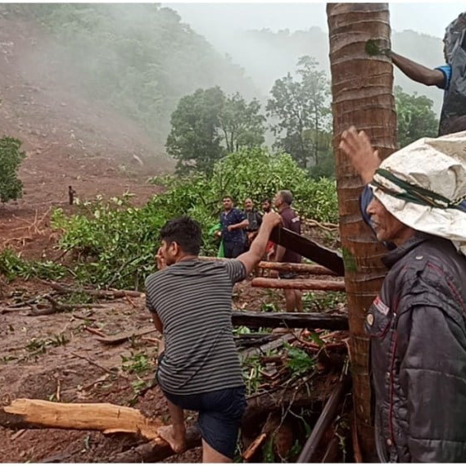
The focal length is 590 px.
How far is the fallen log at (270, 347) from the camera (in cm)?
393.4
